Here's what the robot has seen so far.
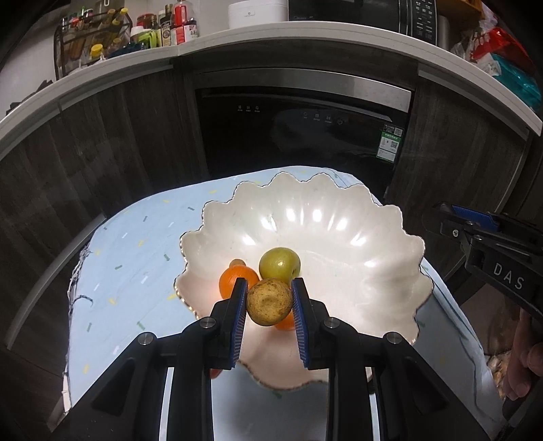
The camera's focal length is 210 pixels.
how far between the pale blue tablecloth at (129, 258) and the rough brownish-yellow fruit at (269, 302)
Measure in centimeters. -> 28.7 cm
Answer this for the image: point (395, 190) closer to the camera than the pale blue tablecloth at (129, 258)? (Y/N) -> N
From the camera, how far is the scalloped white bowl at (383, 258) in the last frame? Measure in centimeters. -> 24.3 cm
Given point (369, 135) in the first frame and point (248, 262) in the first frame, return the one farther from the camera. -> point (369, 135) in the first frame
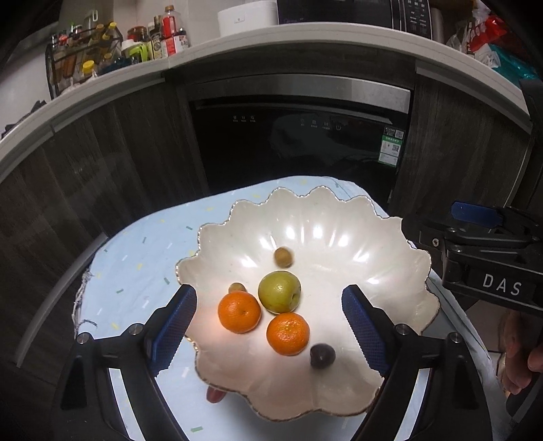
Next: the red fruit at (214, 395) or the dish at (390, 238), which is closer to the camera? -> the red fruit
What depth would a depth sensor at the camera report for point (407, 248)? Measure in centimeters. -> 20.8 cm
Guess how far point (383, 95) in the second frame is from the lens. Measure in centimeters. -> 28.0 cm
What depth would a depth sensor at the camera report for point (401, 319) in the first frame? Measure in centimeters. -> 16.1 cm
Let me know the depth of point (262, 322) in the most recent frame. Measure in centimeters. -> 22.2 cm
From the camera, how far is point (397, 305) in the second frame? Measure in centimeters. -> 19.1 cm
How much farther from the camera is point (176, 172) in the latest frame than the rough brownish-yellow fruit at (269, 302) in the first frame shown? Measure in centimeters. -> 52.6 cm
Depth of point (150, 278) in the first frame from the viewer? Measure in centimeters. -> 25.6 cm
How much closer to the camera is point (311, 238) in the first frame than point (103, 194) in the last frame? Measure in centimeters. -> 11.9 cm
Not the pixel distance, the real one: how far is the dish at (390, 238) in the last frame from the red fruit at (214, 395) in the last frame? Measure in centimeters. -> 27.7 cm
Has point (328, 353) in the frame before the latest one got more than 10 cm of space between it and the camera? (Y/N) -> N
